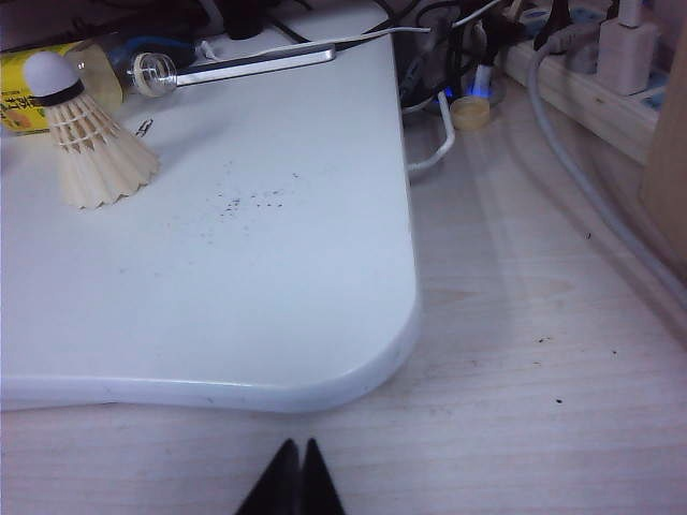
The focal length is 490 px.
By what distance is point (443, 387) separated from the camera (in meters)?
0.233

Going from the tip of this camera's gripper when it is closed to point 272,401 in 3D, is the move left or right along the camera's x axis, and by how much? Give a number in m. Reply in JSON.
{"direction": "left", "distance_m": 0.020}

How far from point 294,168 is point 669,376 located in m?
0.217

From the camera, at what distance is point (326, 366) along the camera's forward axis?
18.3cm

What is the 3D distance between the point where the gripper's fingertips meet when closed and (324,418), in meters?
0.143

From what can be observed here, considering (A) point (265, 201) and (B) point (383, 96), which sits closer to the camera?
(A) point (265, 201)

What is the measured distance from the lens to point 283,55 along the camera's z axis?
41.6 centimetres

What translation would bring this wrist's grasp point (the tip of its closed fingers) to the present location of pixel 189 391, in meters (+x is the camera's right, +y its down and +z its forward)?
(-0.053, 0.016, 0.095)

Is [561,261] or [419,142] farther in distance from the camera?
[419,142]

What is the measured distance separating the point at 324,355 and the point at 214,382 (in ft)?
0.143

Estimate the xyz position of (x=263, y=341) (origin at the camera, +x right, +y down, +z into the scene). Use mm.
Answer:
(-35, 35, 197)

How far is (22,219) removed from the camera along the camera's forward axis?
310 mm

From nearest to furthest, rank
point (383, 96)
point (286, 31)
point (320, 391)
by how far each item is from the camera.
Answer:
point (320, 391), point (383, 96), point (286, 31)

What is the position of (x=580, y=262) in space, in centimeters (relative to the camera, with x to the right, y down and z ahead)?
(13.0, 0.4, 27.6)

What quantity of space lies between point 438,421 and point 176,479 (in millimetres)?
122

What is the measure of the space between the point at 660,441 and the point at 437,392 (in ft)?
0.299

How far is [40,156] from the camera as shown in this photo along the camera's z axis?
37.7cm

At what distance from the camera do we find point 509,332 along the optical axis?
0.819ft

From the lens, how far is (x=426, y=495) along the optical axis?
199 mm

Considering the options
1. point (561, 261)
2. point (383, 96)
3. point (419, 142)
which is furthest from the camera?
point (419, 142)

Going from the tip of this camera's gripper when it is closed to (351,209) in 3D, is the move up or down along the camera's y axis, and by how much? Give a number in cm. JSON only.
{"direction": "up", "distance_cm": 6.1}

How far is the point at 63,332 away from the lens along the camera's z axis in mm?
225

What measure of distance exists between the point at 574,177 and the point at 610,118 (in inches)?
2.25

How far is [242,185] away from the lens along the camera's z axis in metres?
0.290

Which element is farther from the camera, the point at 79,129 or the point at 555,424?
the point at 79,129

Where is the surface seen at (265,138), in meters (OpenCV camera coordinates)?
(-0.056, -0.079, 0.328)

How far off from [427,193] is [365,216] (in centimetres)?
12.0
